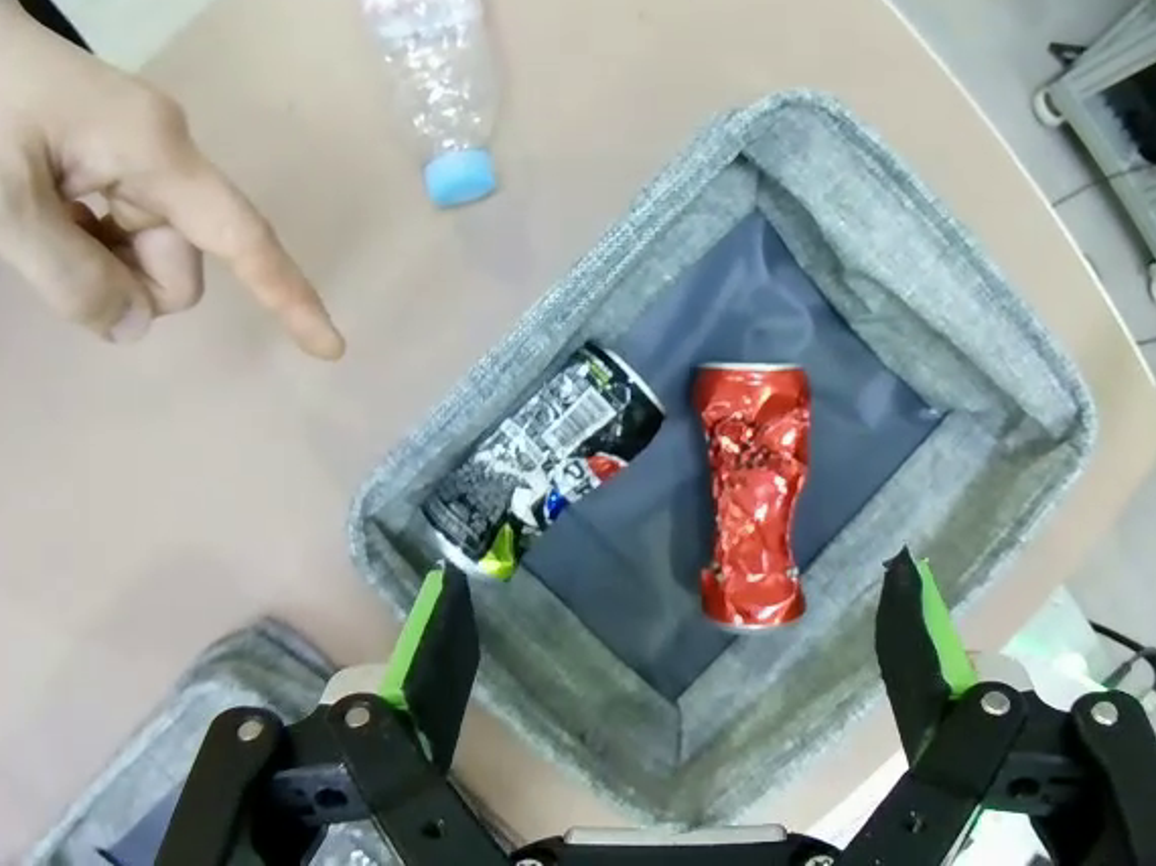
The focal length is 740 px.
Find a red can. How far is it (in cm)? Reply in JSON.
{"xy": [753, 404], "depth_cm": 32.2}
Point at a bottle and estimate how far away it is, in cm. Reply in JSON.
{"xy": [424, 13], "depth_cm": 30.9}
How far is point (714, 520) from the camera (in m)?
0.336
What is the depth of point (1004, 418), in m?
0.354
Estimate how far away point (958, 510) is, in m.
0.356
